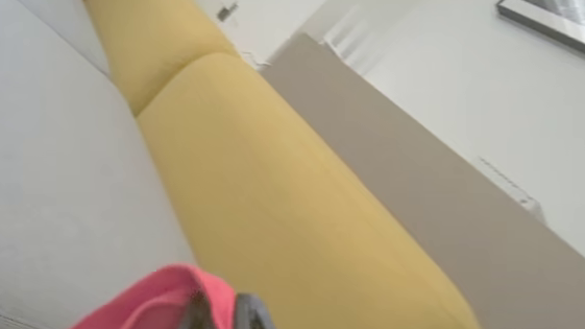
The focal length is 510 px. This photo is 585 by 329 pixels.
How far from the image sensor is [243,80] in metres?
1.439

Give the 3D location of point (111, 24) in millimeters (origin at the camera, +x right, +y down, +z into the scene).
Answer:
(-719, -550, 2082)

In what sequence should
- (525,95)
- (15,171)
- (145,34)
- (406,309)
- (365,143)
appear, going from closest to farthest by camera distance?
(15,171)
(406,309)
(365,143)
(525,95)
(145,34)

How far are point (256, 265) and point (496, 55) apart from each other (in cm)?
119.0

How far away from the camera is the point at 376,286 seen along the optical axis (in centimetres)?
80.6

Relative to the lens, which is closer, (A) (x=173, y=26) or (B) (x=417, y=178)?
(B) (x=417, y=178)

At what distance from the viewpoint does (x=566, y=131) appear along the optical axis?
4.912ft

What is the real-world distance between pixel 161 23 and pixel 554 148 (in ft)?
4.170

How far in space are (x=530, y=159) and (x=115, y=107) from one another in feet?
3.637

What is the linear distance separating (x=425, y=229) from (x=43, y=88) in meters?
0.841

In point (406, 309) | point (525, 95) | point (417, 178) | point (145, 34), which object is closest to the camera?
point (406, 309)

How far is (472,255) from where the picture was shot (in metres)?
1.086

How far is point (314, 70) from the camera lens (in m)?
1.756

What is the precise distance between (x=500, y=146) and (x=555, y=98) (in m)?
0.189

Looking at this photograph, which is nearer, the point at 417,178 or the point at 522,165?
the point at 417,178

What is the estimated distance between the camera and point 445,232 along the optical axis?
115.3 cm

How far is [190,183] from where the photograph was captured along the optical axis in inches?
47.78

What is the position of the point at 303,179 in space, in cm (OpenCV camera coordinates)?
(2.1, 3.1, 103.8)

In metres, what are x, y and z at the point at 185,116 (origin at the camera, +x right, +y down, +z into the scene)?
(-0.293, -0.129, 1.414)

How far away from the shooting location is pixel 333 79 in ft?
5.506

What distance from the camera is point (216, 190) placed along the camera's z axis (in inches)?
45.09

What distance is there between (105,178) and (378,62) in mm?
1431

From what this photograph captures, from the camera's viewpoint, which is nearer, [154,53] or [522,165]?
[522,165]
